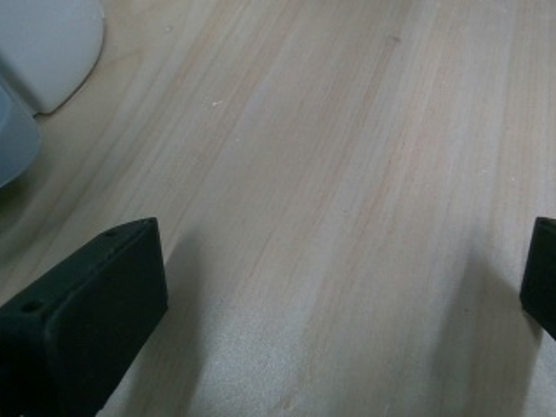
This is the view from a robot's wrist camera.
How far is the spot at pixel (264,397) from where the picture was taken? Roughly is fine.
About 3 inches.

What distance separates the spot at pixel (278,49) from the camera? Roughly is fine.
About 5 inches.

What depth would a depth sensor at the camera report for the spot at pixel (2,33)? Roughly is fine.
About 4 inches.

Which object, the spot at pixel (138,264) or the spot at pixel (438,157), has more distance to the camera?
The spot at pixel (438,157).

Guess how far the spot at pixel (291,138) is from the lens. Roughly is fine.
About 5 inches.

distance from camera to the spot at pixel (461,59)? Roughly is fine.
About 5 inches.

